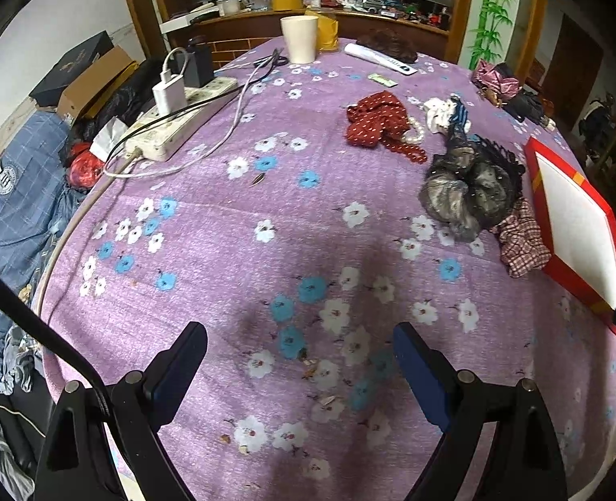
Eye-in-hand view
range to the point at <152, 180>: 245 millimeters
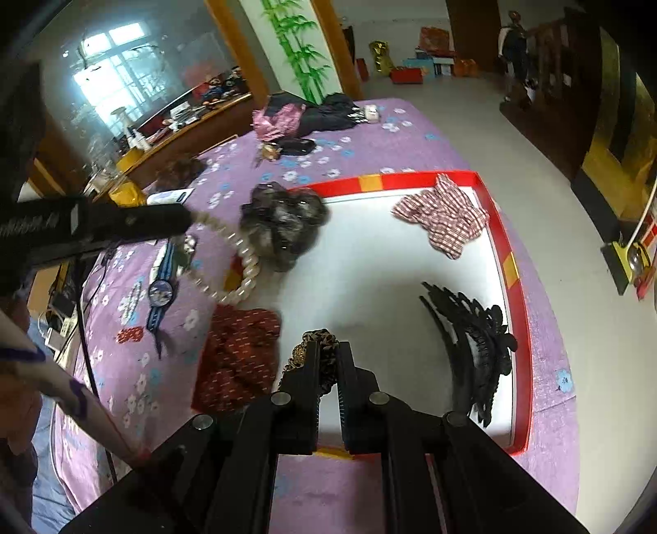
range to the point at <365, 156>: 349 millimeters
